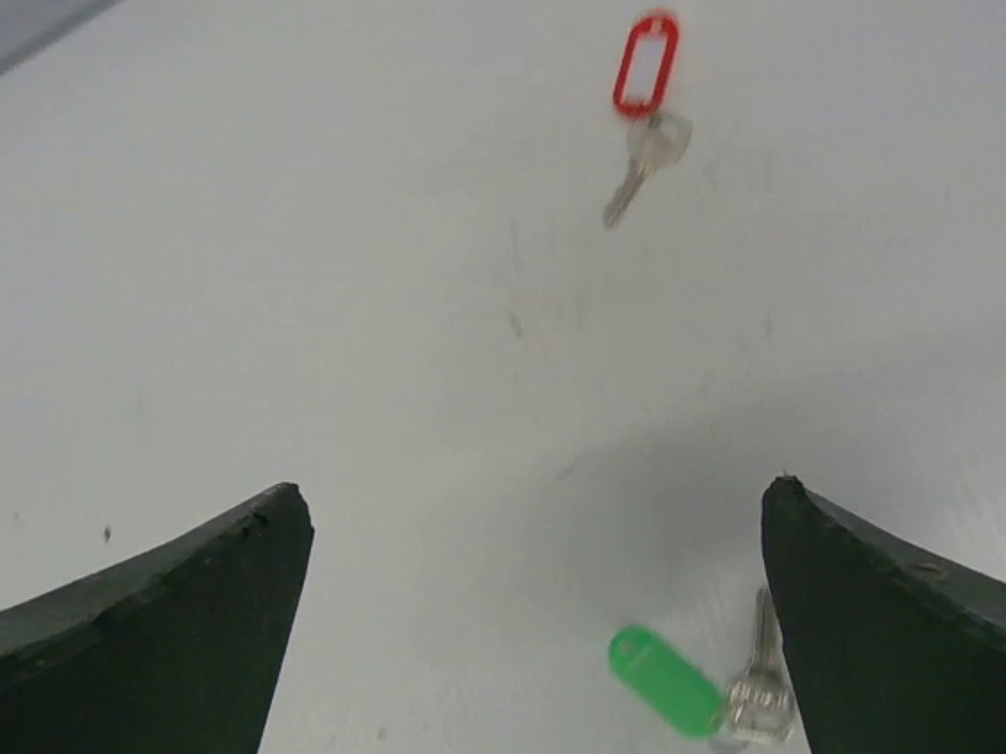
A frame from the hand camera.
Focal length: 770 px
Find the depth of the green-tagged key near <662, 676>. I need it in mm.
The depth of the green-tagged key near <662, 676> is 288mm.
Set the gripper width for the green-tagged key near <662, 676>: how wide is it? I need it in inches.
The green-tagged key near <662, 676> is approximately 0.9in in width.
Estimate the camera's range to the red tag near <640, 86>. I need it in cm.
The range from the camera to the red tag near <640, 86> is 32.2cm.
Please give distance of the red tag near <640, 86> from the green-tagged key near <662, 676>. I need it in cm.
Between the red tag near <640, 86> and the green-tagged key near <662, 676>, the distance is 23.8cm.
